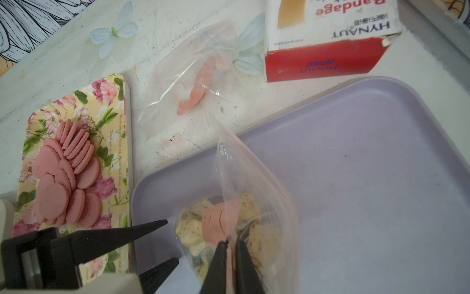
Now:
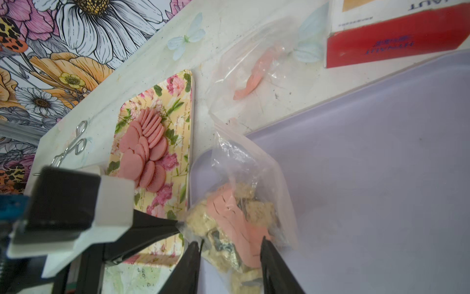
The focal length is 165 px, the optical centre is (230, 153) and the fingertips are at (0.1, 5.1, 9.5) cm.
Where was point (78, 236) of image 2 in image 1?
out of view
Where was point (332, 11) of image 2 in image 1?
[268, 26]
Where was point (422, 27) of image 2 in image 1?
[343, 53]
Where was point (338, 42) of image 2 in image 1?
[275, 60]
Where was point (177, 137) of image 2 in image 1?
[112, 156]
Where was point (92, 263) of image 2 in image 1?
out of view
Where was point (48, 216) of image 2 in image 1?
out of view
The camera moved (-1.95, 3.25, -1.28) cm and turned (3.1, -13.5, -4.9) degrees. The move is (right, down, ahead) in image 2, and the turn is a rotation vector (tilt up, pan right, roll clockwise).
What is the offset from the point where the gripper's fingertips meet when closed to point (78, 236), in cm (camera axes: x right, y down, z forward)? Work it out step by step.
Same point in image 1: out of view, so can't triangulate
Depth ≈ 9.6 cm
Right of the camera ≈ -8.9 cm
Down from the camera ≈ 4.5 cm
From the fingertips = (right, down, depth) − fingertips = (-8.9, 4.5, 9.6) − (0.1, 5.1, 9.5) = (-9.0, -0.6, 0.1) cm
Would closing now pinch that exact spot? no
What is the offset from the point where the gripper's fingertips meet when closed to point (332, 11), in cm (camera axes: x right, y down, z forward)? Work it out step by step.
Same point in image 1: (268, 26)
Lens distortion: small
Corrected for the turn = (268, 26) rotated by (-3.1, 13.5, 4.9) degrees = (321, 34)
Shift in y = 34 − 11 = 23 px
Pixels from centre = 34 − 153 = -119 px
Depth = (focal length × move down − pixels from centre × move ahead) / shift = (165 × 3.25 − (-119) × (-1.28)) / 23 = (536.25 − 152.32) / 23 = 383.93 / 23 = 16.7 cm
Right of the camera ≈ 10.4 cm
Down from the camera ≈ -13.5 cm
From the fingertips = (right, down, depth) − fingertips = (10.4, -13.5, 16.7) − (0.1, 5.1, 9.5) = (10.3, -18.6, 7.2) cm
Would closing now pinch that exact spot? no
